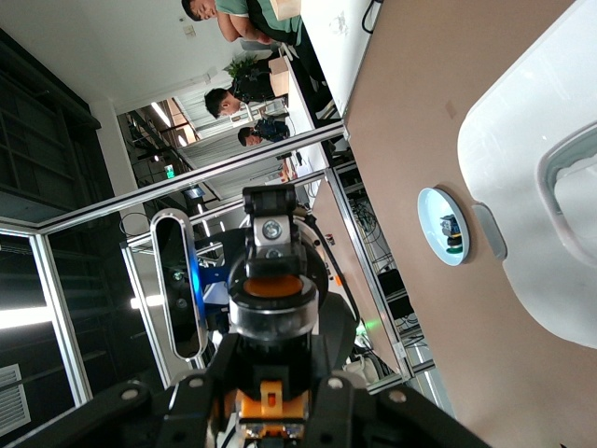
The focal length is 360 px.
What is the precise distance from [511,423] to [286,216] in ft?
3.17

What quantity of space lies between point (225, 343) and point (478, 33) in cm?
57.2

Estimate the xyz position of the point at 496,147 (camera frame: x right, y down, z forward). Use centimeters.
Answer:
(17.8, -7.1, 32.6)

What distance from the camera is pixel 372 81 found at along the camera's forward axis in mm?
955

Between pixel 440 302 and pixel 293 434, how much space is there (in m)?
0.98

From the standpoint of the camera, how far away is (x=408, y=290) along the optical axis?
1.28 m

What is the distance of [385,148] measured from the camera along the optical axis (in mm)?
1028

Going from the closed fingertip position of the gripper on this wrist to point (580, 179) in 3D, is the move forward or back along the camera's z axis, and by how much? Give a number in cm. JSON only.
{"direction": "forward", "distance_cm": 9.0}

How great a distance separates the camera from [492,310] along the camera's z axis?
2.465 ft

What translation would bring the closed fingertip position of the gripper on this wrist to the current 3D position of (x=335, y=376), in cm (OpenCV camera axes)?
(2.2, -0.9, -4.3)

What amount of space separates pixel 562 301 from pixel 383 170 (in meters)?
0.83

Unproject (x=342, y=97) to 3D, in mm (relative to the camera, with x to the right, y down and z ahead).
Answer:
(145, -443, 1246)

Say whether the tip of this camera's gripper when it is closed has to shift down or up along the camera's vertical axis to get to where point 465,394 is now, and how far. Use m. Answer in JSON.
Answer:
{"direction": "down", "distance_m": 0.446}

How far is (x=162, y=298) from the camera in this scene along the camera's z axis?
0.27 meters

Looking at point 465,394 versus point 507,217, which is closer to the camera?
point 507,217

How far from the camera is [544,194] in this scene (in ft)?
0.95

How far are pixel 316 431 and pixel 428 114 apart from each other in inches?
29.29

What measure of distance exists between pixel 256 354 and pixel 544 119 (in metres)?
0.27

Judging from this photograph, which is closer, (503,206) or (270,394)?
(270,394)

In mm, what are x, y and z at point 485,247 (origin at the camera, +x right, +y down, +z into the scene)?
(357, 43, 694)

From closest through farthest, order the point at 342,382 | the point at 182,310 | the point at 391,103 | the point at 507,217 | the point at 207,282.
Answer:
the point at 342,382 < the point at 182,310 < the point at 207,282 < the point at 507,217 < the point at 391,103

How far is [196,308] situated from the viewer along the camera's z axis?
0.890ft

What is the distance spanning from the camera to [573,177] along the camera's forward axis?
0.26m

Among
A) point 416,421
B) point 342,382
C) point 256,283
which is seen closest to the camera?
point 416,421

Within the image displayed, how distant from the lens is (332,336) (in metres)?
0.37

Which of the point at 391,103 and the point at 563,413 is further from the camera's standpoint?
the point at 391,103

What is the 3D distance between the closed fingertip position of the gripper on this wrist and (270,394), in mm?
29
